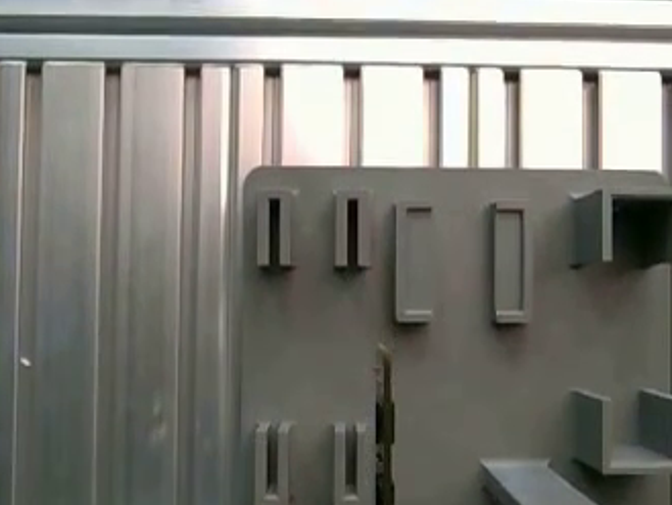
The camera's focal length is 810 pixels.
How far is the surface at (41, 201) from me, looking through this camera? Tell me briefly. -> Estimated at 39.6 cm.
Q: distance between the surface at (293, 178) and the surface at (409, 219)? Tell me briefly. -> Straight line: 6.0 cm.
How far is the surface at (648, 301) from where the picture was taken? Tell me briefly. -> Around 39.4 cm.
